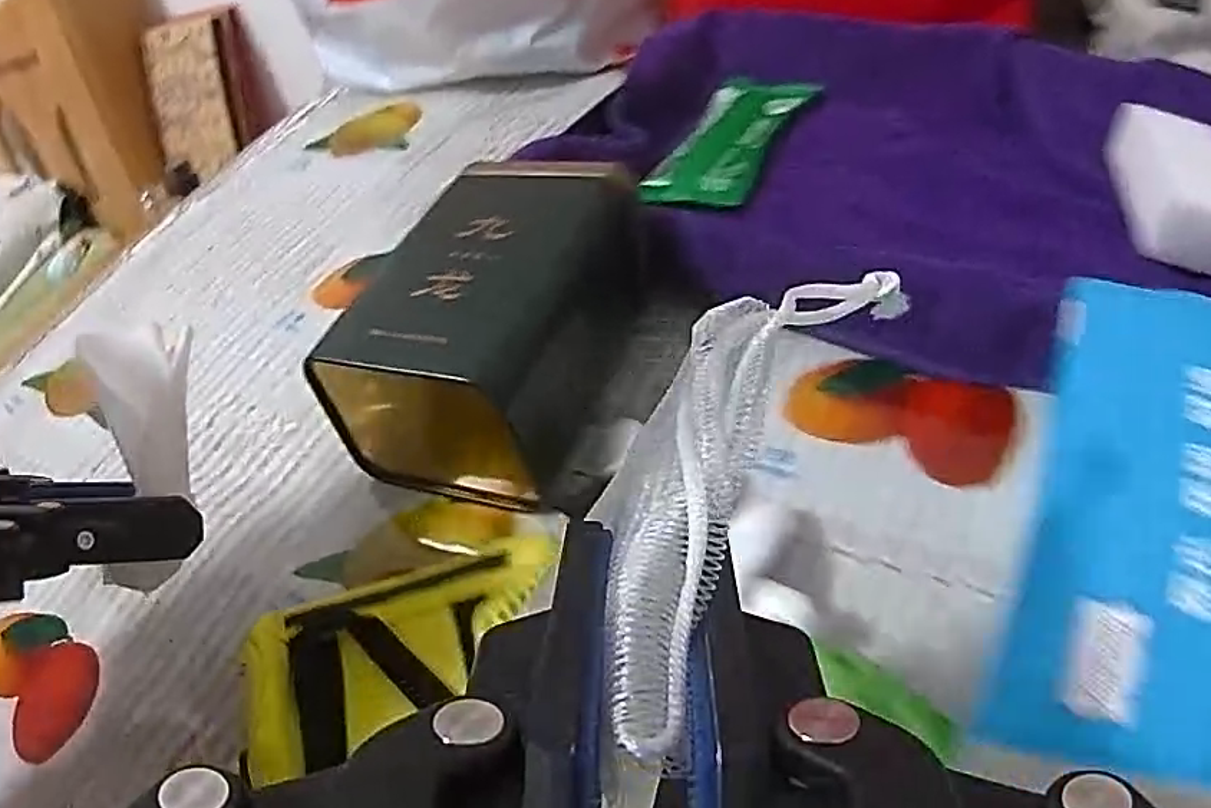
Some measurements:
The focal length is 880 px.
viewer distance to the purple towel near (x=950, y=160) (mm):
396
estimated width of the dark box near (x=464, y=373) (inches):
4
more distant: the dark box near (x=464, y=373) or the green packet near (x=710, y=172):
green packet
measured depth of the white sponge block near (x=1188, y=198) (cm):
30
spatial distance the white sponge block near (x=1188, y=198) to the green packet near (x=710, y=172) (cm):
22
